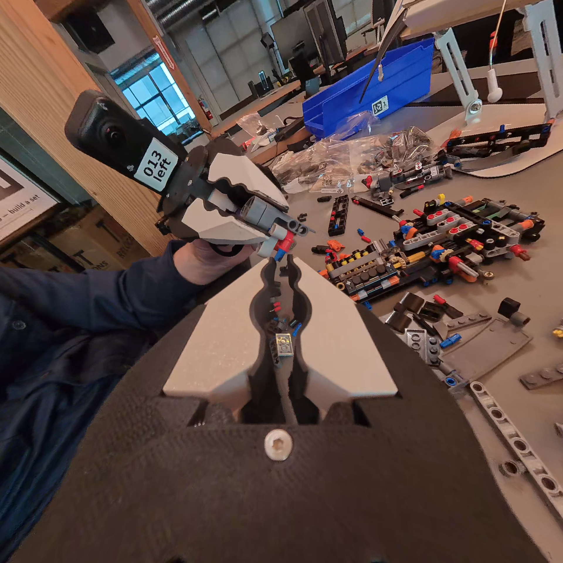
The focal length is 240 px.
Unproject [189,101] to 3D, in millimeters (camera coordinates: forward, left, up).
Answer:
(4259, 1663, 3239)

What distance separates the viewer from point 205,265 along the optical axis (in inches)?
12.63

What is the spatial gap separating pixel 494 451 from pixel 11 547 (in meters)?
0.455

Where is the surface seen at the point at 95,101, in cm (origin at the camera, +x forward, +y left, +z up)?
(16.7, 13.2, 12.7)

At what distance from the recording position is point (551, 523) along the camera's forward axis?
0.368 ft

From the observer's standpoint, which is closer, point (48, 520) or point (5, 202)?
point (48, 520)

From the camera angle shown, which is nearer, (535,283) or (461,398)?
(461,398)

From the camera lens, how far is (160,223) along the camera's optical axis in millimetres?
657

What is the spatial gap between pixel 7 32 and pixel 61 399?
77.1cm

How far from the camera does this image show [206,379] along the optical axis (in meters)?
0.066

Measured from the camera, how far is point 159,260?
1.170 ft

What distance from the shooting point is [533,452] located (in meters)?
0.123

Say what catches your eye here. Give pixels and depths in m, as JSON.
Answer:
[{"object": "long grey beam", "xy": [511, 438], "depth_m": 0.131}, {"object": "white stand", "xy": [456, 70], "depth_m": 0.364}, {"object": "partly built chassis", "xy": [442, 249], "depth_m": 0.214}, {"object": "assembly", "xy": [265, 213], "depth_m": 0.141}]

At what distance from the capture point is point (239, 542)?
1.49 inches

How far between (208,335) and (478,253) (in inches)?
9.65

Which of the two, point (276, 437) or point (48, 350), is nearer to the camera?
point (276, 437)

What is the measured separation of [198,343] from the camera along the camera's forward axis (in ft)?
0.252

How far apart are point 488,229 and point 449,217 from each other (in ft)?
0.106
